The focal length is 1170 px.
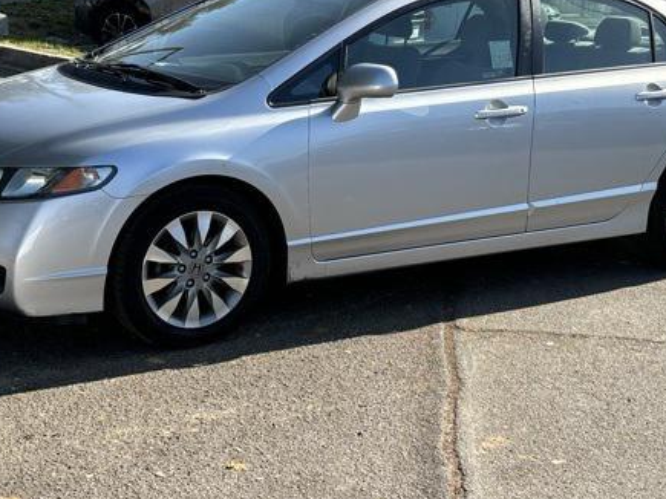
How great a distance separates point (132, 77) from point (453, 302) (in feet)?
6.40

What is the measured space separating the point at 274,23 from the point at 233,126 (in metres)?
0.95

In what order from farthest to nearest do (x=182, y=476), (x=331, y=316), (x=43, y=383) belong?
(x=331, y=316) → (x=43, y=383) → (x=182, y=476)

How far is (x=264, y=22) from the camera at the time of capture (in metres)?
5.81

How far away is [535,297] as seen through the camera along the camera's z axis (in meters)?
6.08

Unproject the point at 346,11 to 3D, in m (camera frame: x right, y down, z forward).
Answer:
(0.07, -1.13, 5.55)

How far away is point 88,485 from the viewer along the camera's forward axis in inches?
153

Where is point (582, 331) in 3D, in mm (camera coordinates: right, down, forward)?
(1191, 390, 5600)

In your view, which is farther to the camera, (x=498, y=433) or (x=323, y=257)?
(x=323, y=257)

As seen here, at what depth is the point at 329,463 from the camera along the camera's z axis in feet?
13.5

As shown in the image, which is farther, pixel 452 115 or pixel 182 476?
pixel 452 115

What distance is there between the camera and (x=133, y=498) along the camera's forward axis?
12.5 ft

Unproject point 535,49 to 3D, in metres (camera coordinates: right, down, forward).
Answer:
(1.02, -1.00, 5.84)

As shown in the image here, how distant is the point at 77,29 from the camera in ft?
51.0

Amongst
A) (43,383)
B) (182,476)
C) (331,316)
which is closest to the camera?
(182,476)

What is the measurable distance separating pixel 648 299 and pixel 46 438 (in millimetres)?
3305

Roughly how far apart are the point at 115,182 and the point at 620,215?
9.24ft

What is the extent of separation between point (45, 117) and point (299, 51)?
1.17m

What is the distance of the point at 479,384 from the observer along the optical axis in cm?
489

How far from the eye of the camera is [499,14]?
5.83 m

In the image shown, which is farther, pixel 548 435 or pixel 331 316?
pixel 331 316

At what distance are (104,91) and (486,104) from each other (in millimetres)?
1796

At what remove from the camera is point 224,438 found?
4280mm
